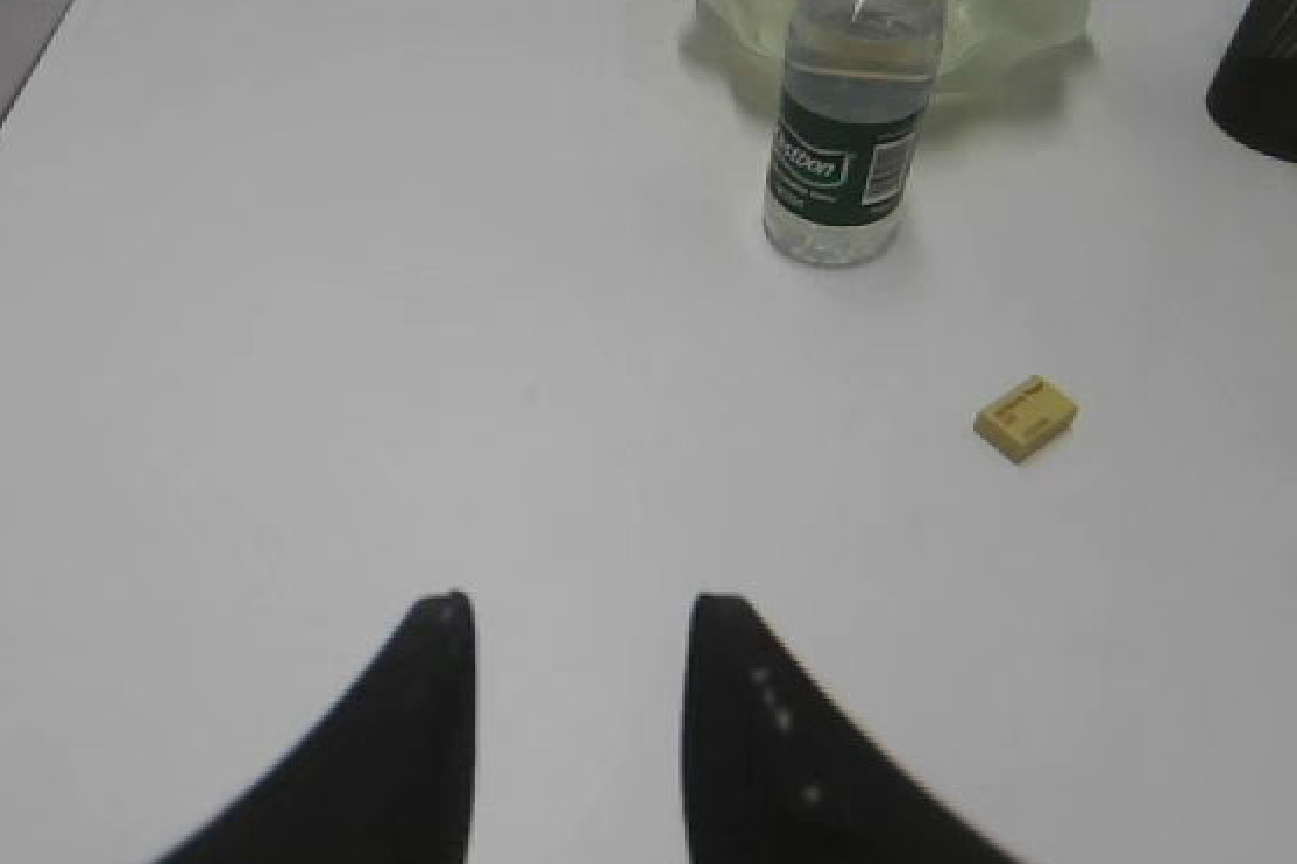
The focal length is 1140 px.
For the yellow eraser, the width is 2.3 centimetres.
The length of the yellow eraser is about 3.3 centimetres.
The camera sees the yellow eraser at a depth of 43.0 centimetres.
